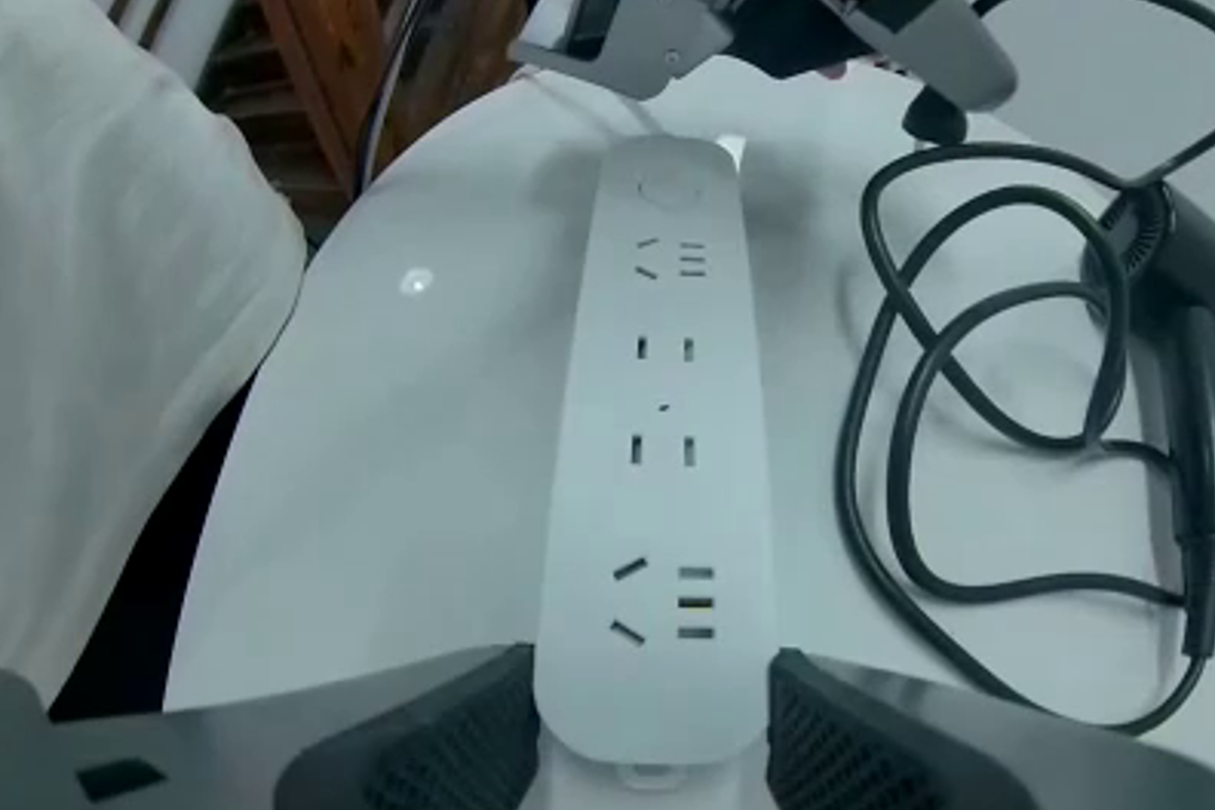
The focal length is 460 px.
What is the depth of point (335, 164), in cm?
91.5
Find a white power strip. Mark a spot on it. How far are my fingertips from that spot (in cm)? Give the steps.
Where the fingertips would meet: pixel (633, 649), depth ≈ 10.7 cm
White power strip: pixel (658, 618), depth ≈ 9.3 cm
Forward = object depth - fingertip depth = 9.3 - 10.7 = -1.4 cm
Right of the fingertips ≈ 0.6 cm
Down from the fingertips ≈ -1.4 cm
Straight-line distance = √(forward² + right² + down²) = √((-1.4)² + 0.6² + (-1.4)²) = 2.1 cm
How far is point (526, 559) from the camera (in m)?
0.131
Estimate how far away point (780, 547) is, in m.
0.134
